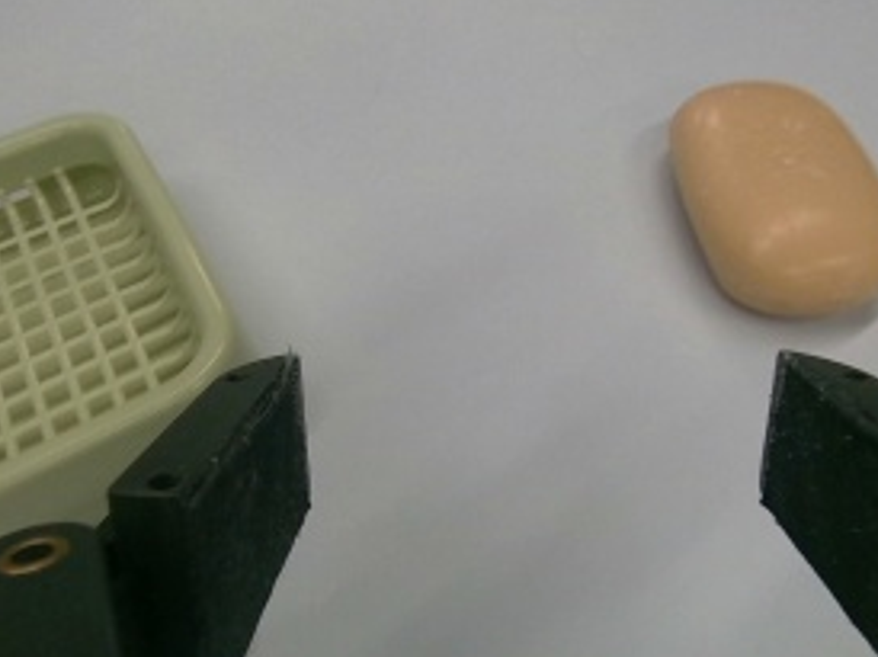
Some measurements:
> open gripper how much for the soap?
5.6 centimetres.
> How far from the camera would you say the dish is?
18.6 centimetres.
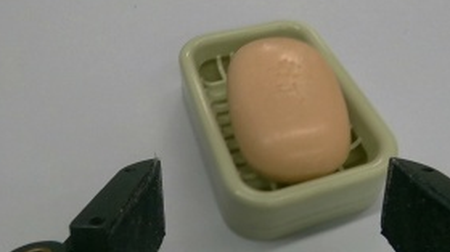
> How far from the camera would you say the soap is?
15.8 centimetres.
